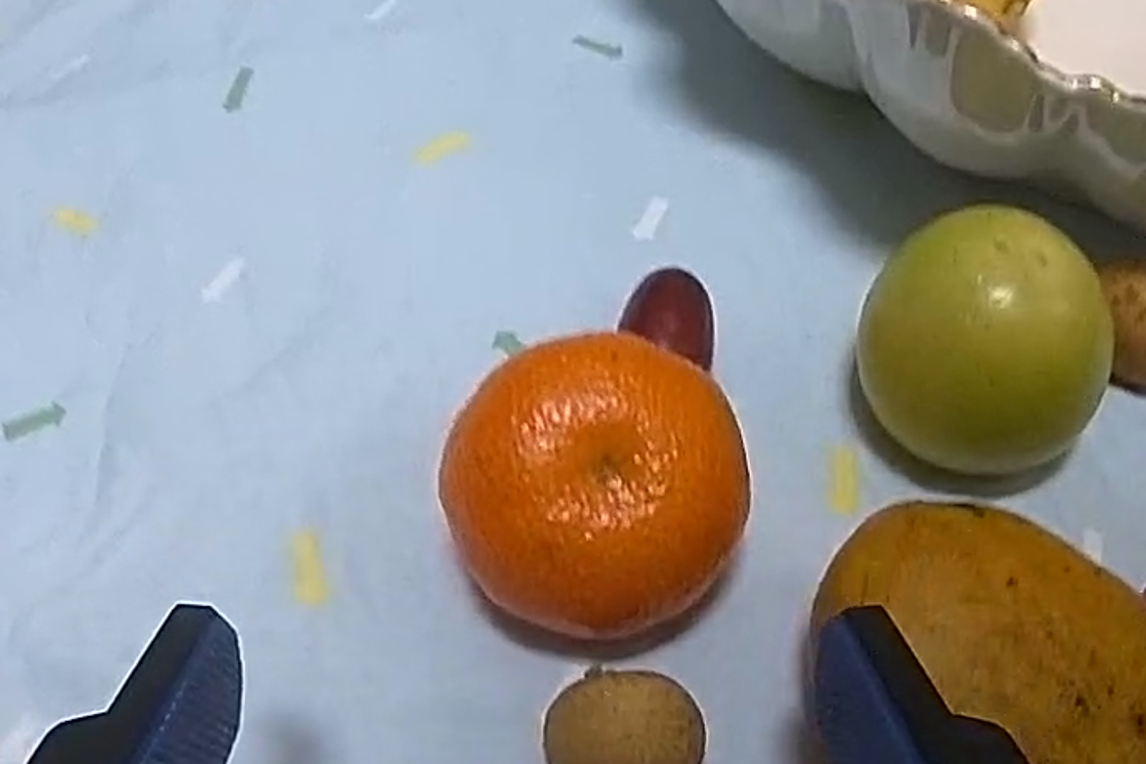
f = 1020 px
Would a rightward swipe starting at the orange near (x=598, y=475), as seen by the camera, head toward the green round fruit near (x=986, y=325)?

yes

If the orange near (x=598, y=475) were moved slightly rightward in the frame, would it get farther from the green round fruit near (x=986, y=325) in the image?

no

